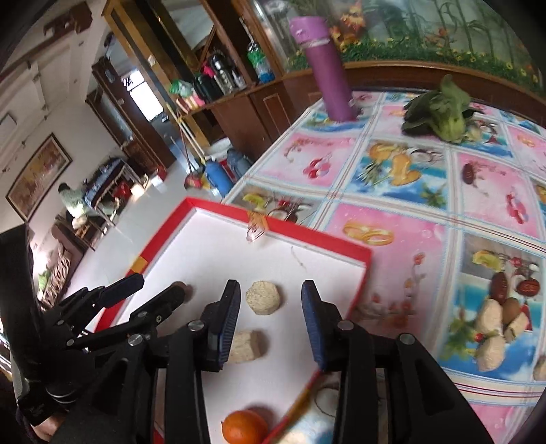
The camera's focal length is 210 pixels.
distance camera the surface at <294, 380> 130mm
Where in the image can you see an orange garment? Not in frame
